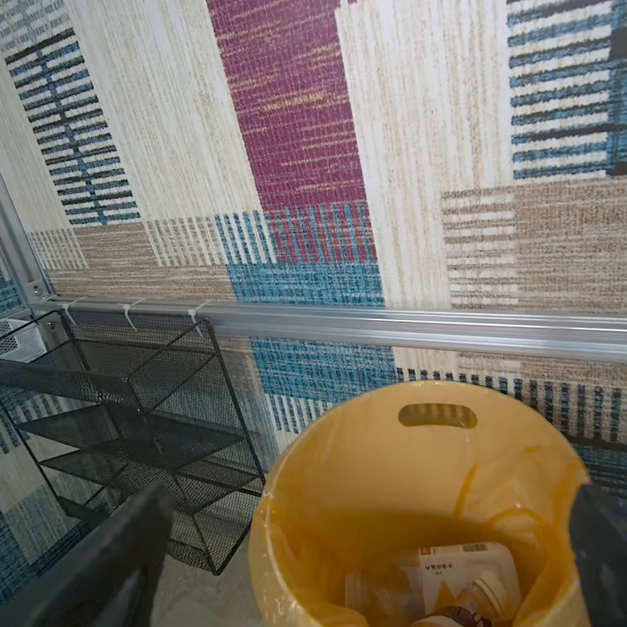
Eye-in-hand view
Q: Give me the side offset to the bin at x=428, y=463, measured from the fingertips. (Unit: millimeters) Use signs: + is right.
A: +71
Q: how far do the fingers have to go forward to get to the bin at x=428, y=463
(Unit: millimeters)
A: 277
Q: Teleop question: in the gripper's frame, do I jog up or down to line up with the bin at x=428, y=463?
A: down
